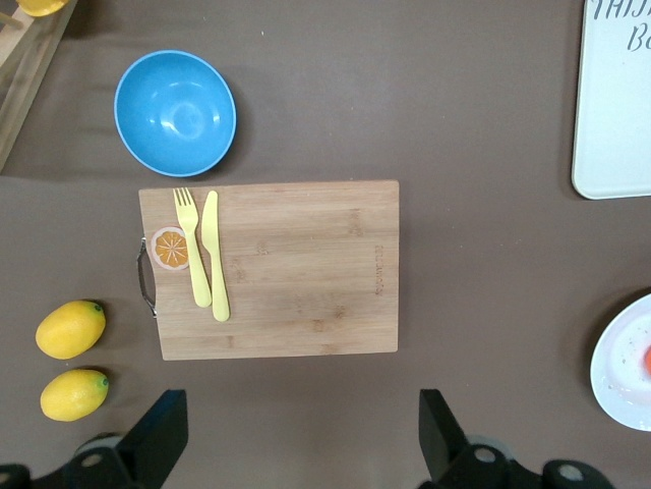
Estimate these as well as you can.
How far from the orange located at (168, 239) is the wooden cutting board located at (310, 249)?
A: 1478 millimetres
B: 368 millimetres
C: 738 millimetres
D: 184 millimetres
D
With the gripper opened to 80 millimetres, will the orange located at (168, 239) fit between the fingers?
A: No
B: Yes
B
